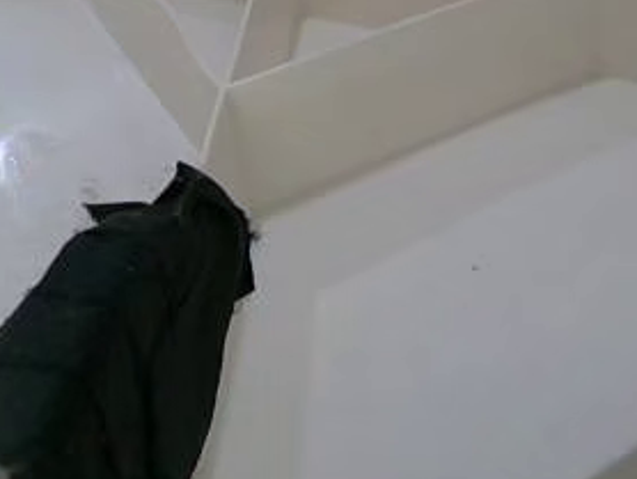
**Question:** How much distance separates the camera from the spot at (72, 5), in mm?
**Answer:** ~301 millimeters

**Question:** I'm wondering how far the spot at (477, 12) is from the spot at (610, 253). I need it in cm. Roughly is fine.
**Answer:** ~7 centimeters

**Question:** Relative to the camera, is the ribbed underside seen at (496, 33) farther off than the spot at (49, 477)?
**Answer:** yes

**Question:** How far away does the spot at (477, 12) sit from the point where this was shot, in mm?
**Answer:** ~218 millimeters

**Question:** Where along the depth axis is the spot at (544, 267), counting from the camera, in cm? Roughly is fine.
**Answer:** ~19 centimeters

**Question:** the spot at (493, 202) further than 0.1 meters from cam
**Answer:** yes

